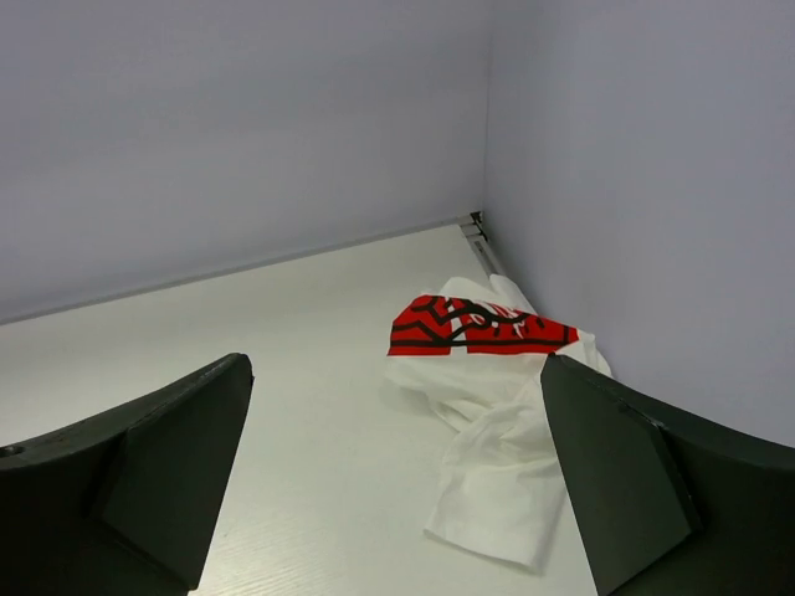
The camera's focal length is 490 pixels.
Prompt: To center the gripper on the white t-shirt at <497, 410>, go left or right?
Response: right

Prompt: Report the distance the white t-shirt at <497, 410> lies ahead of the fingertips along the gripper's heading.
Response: 0.172 m

